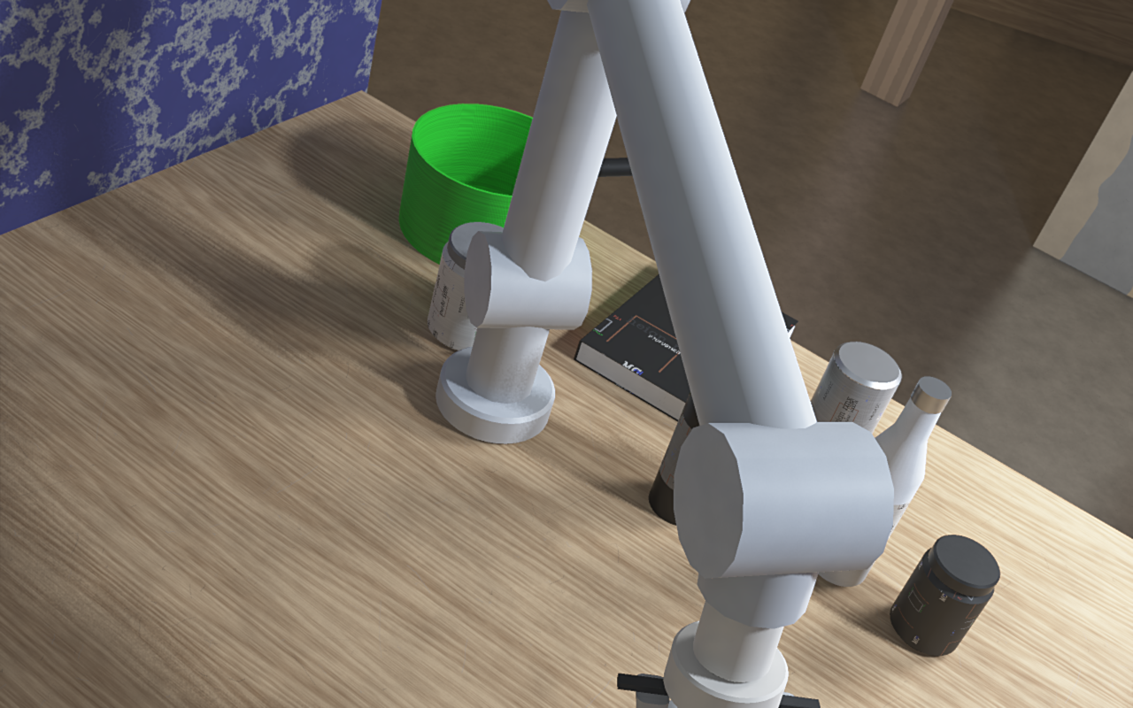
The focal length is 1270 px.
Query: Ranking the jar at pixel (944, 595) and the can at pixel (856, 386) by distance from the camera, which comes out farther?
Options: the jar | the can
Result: the can
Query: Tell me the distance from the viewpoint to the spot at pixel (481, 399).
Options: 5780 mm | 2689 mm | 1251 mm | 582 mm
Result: 1251 mm
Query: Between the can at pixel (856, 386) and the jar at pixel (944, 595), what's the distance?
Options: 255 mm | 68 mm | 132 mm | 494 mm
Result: 255 mm
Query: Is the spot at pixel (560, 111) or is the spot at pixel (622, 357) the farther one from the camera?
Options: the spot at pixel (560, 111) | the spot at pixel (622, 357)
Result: the spot at pixel (622, 357)
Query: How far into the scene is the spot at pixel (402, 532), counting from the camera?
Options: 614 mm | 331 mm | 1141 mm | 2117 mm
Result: 1141 mm
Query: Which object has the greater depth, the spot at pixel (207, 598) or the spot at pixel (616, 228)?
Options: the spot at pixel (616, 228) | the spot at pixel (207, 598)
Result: the spot at pixel (616, 228)
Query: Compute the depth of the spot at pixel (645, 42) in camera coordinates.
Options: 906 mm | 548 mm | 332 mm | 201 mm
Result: 906 mm
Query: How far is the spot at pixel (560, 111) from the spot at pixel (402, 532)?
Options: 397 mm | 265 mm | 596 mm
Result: 397 mm
